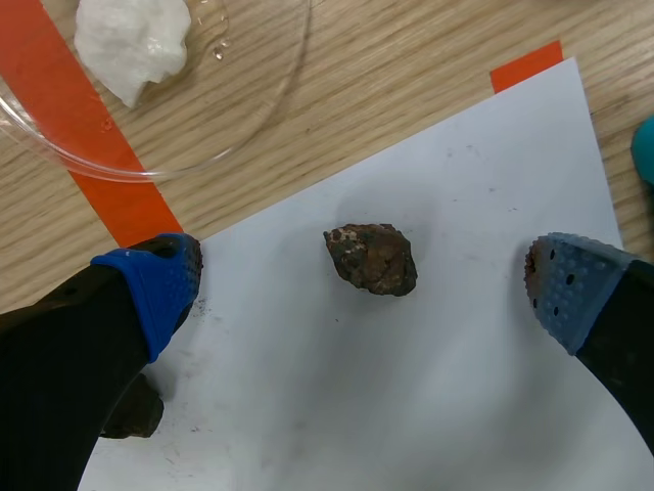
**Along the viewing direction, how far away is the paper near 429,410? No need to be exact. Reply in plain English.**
14 cm.

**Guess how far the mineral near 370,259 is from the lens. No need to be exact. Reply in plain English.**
It's roughly 10 cm from the lens.

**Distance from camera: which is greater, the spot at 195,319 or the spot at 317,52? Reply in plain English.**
The more distant is the spot at 195,319.

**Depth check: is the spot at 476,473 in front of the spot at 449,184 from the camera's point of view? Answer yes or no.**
no

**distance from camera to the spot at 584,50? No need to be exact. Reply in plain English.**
About 10 cm from the camera.

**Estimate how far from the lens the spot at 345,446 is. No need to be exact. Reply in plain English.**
Looks like 15 cm.

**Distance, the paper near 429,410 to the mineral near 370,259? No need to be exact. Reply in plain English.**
Roughly 7 cm.

